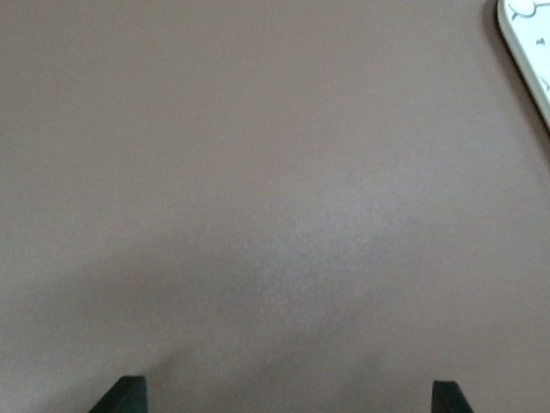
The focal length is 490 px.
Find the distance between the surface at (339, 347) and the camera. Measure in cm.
21.9 centimeters
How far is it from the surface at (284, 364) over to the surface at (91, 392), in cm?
7.6 centimeters
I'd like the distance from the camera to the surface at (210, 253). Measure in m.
0.215 meters
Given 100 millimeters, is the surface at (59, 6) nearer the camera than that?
nope
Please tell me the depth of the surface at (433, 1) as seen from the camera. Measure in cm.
33.4 centimeters
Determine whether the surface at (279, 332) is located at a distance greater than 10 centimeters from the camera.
yep
